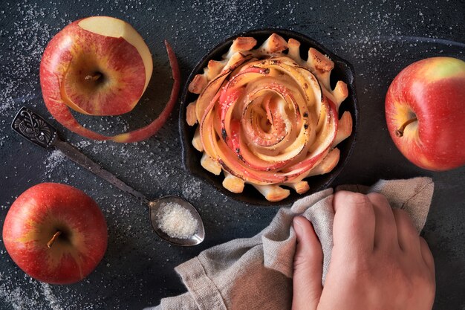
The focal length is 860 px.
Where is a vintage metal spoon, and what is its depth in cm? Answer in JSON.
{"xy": [51, 140], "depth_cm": 56.8}
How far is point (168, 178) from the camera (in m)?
0.571
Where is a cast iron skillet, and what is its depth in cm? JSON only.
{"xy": [249, 189], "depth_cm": 54.0}
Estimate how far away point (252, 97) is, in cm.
51.4
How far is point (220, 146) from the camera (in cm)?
52.5
